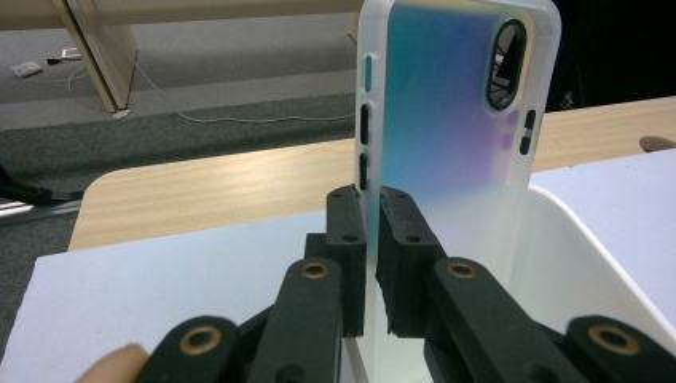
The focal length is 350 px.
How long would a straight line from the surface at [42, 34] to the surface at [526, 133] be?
~244.5 cm.
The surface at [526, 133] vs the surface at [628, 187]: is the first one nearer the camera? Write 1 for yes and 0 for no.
1
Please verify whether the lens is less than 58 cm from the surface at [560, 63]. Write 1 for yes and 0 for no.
0
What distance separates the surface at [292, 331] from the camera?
~5.5 cm.
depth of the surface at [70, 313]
~19.1 cm.
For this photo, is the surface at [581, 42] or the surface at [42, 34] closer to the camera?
The surface at [581, 42].
